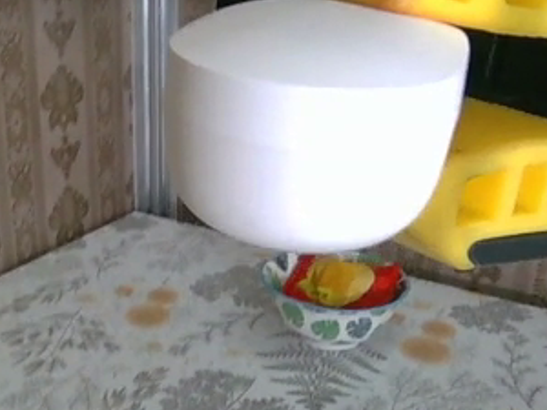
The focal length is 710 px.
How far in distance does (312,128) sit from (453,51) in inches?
1.03

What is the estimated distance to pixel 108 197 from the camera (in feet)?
2.812

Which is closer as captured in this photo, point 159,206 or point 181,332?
point 181,332

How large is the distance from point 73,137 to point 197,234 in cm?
18.1

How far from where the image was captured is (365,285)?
59.4 cm

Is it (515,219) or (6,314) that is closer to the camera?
(515,219)

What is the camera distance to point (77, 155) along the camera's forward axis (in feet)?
2.589

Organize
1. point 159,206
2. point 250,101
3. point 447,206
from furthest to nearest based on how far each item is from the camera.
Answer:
point 159,206, point 447,206, point 250,101

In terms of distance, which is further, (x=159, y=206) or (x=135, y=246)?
(x=159, y=206)

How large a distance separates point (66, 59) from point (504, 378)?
523 mm

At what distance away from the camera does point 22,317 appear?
24.05 inches

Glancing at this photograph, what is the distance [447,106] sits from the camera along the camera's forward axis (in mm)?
94

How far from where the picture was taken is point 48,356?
55.6 centimetres

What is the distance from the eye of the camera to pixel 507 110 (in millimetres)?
153

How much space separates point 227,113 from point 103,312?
57.7 centimetres

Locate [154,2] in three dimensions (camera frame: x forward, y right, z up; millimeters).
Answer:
(829, -143, 240)

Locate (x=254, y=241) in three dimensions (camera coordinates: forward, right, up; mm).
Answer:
(96, -3, -5)

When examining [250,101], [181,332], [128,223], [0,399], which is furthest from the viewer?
[128,223]

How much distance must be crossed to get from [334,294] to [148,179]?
0.386 metres

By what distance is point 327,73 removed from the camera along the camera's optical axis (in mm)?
86

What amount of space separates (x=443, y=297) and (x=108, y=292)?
0.322m

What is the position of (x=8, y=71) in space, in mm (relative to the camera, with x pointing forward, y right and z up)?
(674, -262, 132)

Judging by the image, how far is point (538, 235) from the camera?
0.496 ft
